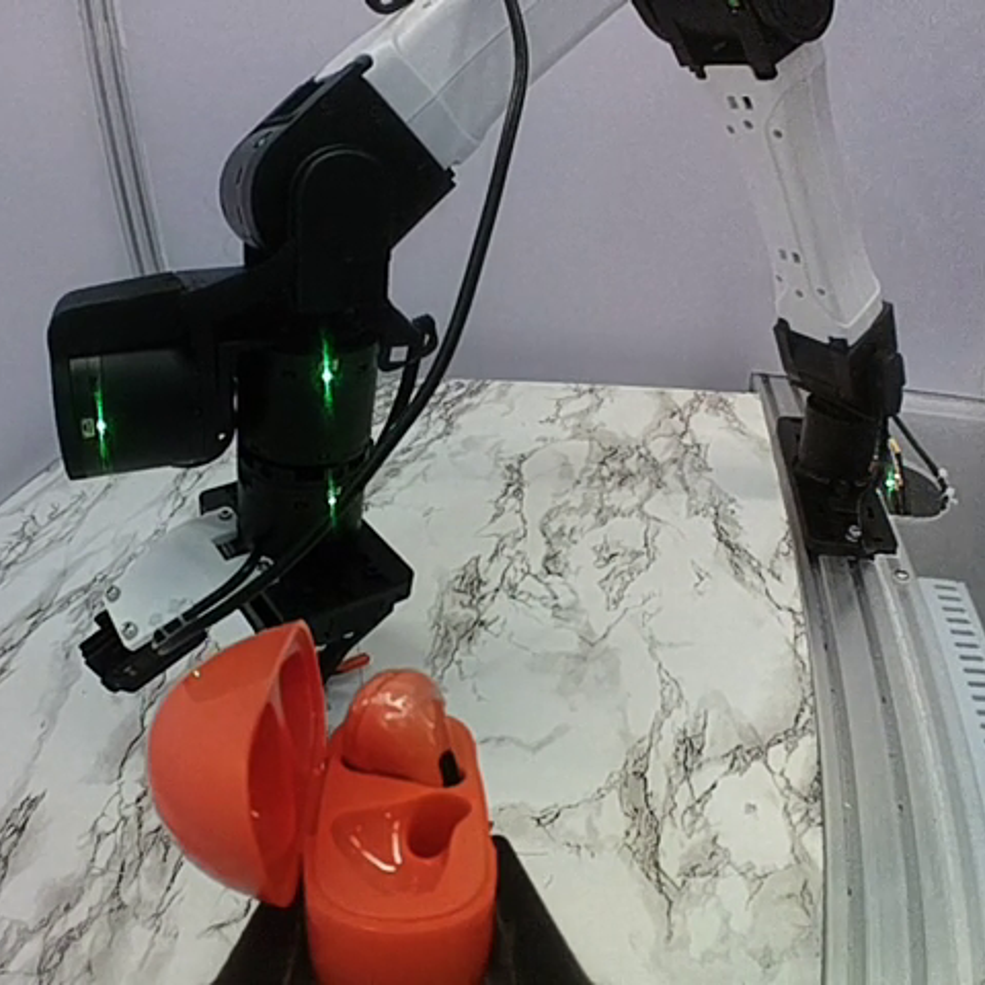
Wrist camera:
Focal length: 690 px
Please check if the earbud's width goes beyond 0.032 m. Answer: No.
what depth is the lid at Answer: Around 0.064 m.
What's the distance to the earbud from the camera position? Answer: Around 0.082 m.
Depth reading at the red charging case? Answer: Around 0.063 m.
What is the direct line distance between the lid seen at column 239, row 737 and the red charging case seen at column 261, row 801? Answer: Around 0.007 m.
